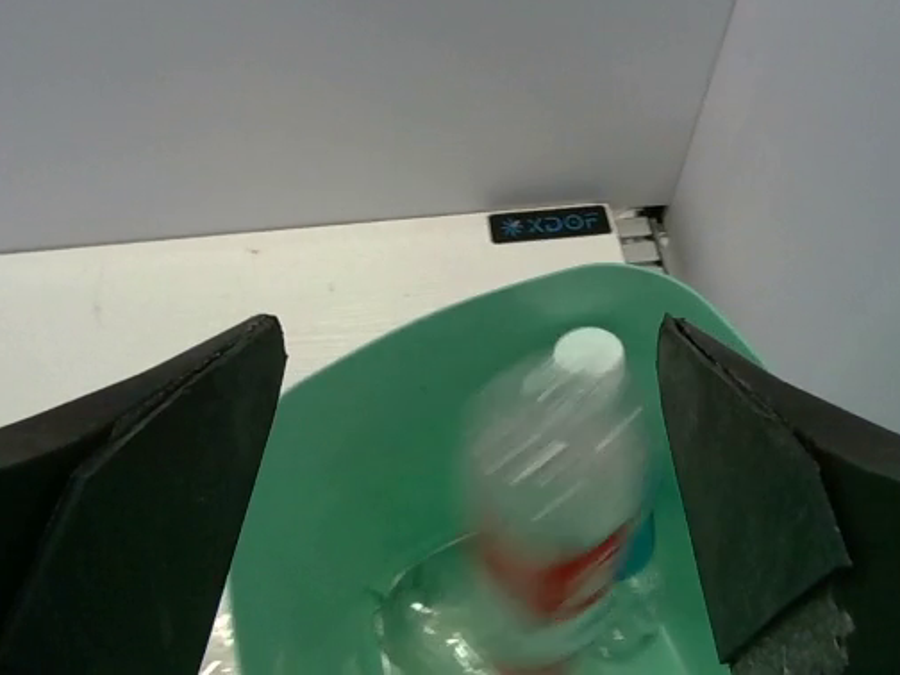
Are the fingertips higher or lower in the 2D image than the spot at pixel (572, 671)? higher
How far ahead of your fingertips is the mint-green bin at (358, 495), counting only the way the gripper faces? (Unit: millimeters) 33 millimeters
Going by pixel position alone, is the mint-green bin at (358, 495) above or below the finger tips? below
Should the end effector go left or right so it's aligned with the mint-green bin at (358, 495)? left
